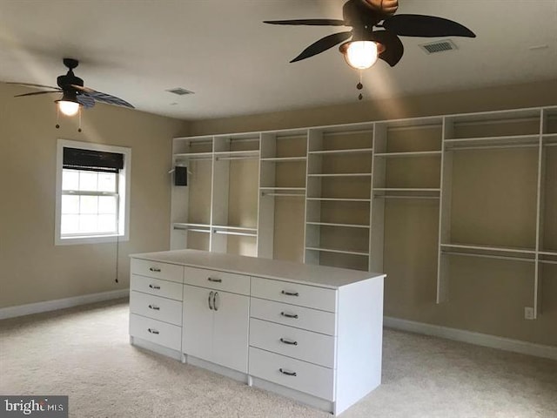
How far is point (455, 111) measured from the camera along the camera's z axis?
4.84 meters

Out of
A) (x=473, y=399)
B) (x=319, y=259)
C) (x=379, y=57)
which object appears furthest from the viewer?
(x=319, y=259)

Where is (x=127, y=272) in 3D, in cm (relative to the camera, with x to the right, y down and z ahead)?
(-215, 90, 638)

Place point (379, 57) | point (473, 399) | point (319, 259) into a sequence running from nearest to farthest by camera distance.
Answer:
point (379, 57) → point (473, 399) → point (319, 259)

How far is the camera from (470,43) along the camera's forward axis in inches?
134

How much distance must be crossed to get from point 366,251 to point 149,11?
3.54 meters

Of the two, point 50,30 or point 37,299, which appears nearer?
point 50,30

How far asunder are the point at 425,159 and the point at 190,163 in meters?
3.76

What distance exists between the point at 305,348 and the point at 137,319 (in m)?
1.86

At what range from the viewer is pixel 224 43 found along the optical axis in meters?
3.52

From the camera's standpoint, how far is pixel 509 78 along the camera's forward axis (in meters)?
4.30

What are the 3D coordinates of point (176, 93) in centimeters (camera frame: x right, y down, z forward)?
(-120, -135, 525)

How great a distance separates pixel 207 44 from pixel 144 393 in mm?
2672

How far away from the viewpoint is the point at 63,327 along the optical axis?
186 inches

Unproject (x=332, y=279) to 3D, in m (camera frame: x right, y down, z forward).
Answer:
(0.39, 0.50, 3.18)

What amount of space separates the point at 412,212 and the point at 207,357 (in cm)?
281

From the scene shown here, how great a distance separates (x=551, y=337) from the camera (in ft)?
14.1

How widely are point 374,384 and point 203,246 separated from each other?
13.9ft

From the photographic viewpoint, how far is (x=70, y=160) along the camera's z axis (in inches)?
223

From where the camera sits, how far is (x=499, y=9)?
281 cm

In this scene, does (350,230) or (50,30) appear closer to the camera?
(50,30)

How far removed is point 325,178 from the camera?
5723 mm

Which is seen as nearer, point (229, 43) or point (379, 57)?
point (379, 57)
